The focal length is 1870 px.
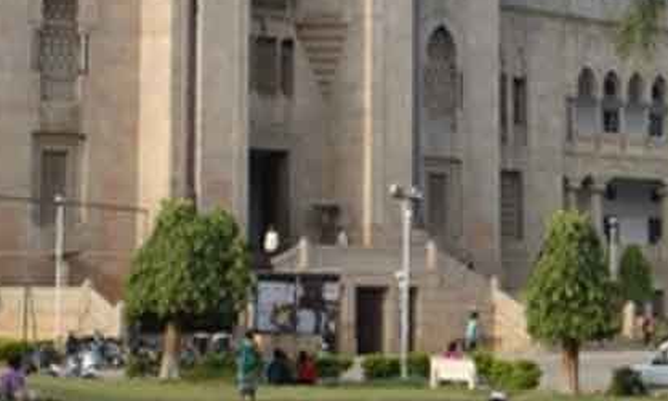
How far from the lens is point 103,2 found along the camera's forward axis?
46.7 meters

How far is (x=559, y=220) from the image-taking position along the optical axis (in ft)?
112

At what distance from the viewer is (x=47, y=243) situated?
45.5 m

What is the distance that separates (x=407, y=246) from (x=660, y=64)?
77.0ft

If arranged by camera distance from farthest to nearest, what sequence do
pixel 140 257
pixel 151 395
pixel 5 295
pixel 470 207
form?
pixel 470 207, pixel 5 295, pixel 140 257, pixel 151 395

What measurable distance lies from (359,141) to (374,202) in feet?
5.63

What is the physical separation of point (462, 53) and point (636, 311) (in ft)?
32.9

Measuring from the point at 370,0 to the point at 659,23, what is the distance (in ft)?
64.5

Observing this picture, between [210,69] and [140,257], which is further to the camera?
[210,69]

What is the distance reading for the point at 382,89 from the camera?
49454 millimetres

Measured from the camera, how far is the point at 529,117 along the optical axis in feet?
193

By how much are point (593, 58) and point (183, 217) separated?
1088 inches

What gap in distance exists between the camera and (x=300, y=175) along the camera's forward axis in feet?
164

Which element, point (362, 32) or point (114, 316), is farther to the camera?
point (362, 32)

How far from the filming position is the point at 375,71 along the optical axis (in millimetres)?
49418

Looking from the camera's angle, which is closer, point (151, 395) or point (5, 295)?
point (151, 395)

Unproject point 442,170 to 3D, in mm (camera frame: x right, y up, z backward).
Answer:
(3092, 841, -53194)

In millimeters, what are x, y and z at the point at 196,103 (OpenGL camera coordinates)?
(-3342, 2361, -45857)

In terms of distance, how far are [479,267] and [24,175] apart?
1445cm

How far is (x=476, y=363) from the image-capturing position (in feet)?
118

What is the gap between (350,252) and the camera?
1845 inches

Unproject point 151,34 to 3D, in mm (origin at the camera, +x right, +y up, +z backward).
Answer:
(-4520, 4116, -46786)

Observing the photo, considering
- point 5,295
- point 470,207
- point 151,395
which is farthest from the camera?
point 470,207
